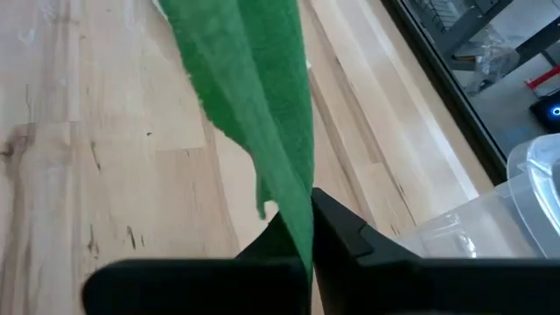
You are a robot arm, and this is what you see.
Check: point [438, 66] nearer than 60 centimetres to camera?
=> yes
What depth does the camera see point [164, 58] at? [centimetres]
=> 26.0 centimetres
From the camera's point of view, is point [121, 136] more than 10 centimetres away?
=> yes
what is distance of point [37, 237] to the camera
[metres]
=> 0.168 metres
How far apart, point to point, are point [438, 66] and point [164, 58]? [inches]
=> 13.6 inches
